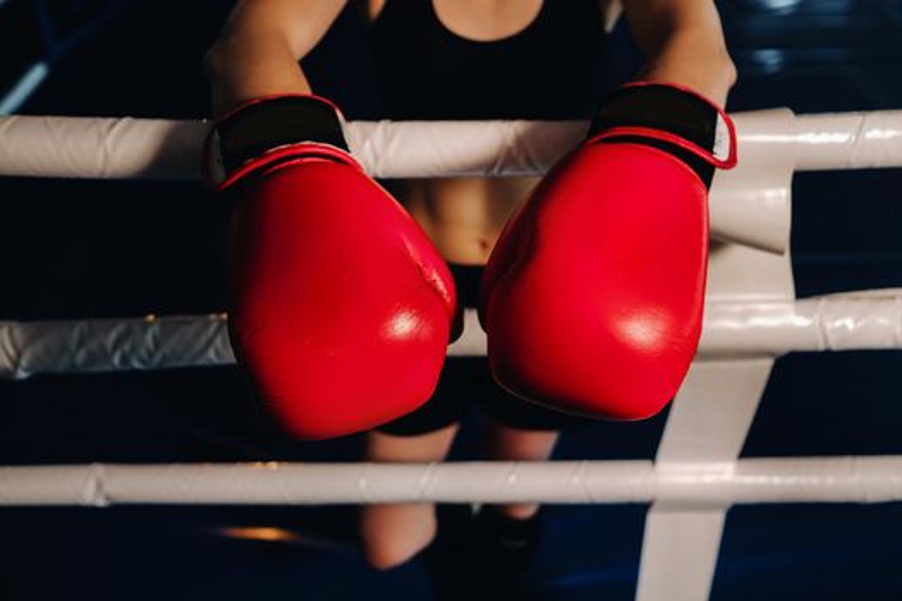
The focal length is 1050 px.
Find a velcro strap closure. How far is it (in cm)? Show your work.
Pixel: (272, 136)
Endpoints: (203, 157), (341, 117)
Size in pixels = sqrt((341 - 203)^2 + (157 - 117)^2) = 144 px
True size ≈ 11.6 cm
Depth = focal length * true size / size in pixels = 1050 * 11.6 / 144 = 84.6 cm
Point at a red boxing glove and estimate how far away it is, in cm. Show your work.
Pixel: (325, 275)
Endpoints: (263, 100), (380, 423)
Size in pixels = sqrt((380 - 263)^2 + (423 - 100)^2) = 344 px
True size ≈ 26.8 cm
Depth = focal length * true size / size in pixels = 1050 * 26.8 / 344 = 81.8 cm
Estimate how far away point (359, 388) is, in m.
0.817
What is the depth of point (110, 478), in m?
1.168
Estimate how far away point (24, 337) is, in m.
1.073
